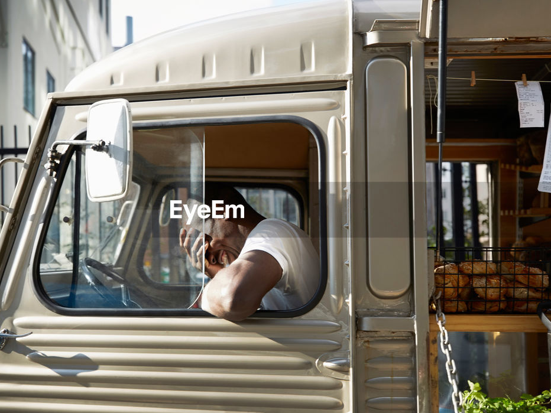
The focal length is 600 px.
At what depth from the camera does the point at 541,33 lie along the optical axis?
80.0 inches

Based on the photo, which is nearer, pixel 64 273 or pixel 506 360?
pixel 64 273

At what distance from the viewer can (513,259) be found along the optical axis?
9.11 feet

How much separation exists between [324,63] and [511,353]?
328 cm

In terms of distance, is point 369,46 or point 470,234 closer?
point 369,46

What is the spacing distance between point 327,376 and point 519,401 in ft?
2.33

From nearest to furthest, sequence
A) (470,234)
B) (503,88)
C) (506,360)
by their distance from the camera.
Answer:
(503,88) → (506,360) → (470,234)

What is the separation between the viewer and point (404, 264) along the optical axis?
206cm

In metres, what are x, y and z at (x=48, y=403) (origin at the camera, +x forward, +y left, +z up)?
(2.20, 0.83, -0.72)

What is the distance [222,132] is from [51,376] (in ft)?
3.72

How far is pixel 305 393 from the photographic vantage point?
2056 mm

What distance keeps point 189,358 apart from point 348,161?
2.93ft

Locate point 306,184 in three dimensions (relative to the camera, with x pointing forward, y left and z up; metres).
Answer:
(3.28, -0.17, 0.12)

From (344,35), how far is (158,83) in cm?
72

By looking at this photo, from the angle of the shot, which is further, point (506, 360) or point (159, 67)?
point (506, 360)

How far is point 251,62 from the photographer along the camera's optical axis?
2.25m

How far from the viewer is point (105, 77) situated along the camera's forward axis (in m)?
2.37

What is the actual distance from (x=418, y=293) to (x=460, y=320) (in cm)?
39

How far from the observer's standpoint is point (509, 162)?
184 inches

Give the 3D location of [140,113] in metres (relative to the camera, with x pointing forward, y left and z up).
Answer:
(2.31, 0.52, 0.36)

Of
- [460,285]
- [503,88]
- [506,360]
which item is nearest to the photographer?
[460,285]

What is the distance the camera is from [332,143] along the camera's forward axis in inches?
84.5

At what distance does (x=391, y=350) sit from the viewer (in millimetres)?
2044
